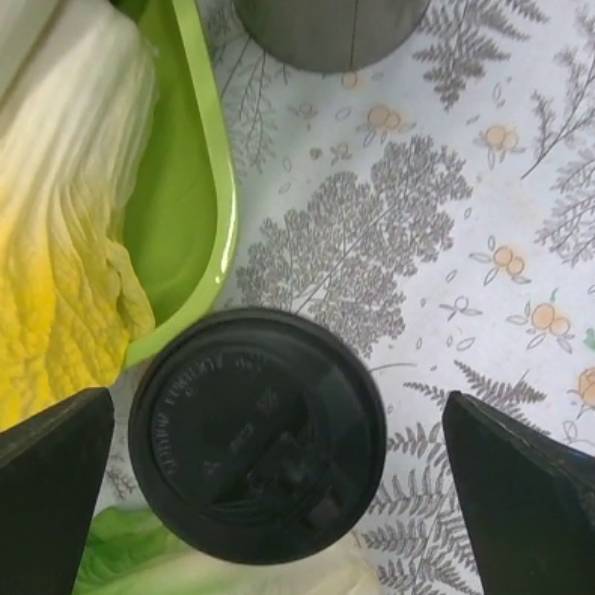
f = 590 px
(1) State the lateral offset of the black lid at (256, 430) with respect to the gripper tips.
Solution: Left by 0.8 cm
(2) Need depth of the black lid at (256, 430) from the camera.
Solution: About 19.6 cm
